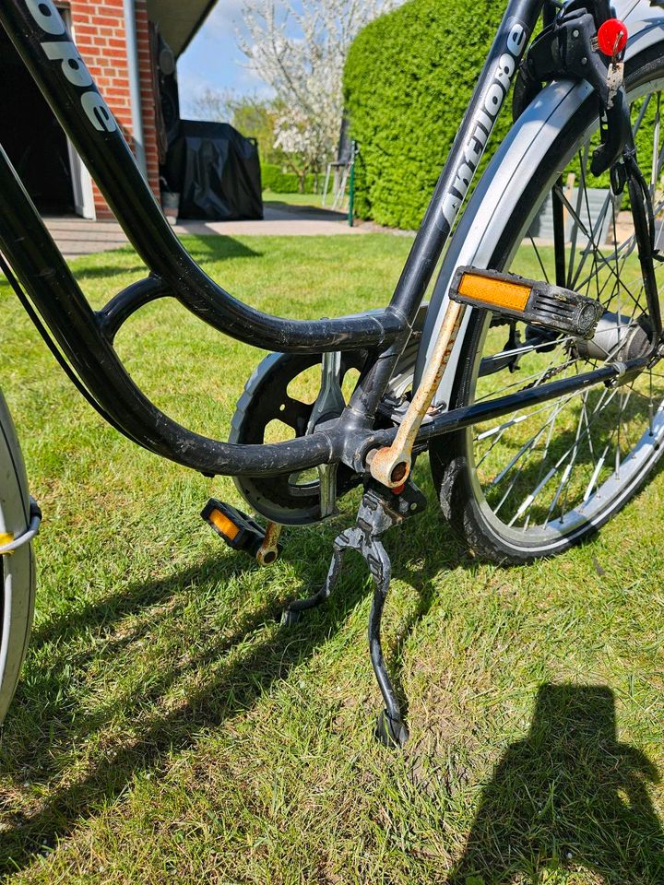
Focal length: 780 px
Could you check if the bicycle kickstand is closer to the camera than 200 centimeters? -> Yes
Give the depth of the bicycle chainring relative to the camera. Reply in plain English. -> The estimated depth of the bicycle chainring from the camera is 86.4 centimeters.
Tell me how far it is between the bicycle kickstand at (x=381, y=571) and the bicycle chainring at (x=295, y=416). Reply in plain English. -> From the bicycle kickstand at (x=381, y=571) to the bicycle chainring at (x=295, y=416) it is 19.4 centimeters.
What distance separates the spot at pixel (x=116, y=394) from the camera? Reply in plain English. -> The scene depth at the spot at pixel (x=116, y=394) is 65.0 centimeters.
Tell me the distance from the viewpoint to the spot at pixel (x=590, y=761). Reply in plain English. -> Looking through the camera, the spot at pixel (x=590, y=761) is about 82.3 centimeters away.
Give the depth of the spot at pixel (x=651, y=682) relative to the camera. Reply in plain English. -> The spot at pixel (x=651, y=682) has a depth from the camera of 91.3 centimeters.
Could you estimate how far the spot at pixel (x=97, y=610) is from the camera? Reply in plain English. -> From the viewpoint of this photo, the spot at pixel (x=97, y=610) is 97.7 centimeters away.
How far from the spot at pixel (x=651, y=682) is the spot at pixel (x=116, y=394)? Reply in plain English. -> The real-world distance between the spot at pixel (x=116, y=394) and the spot at pixel (x=651, y=682) is approximately 69.3 centimeters.
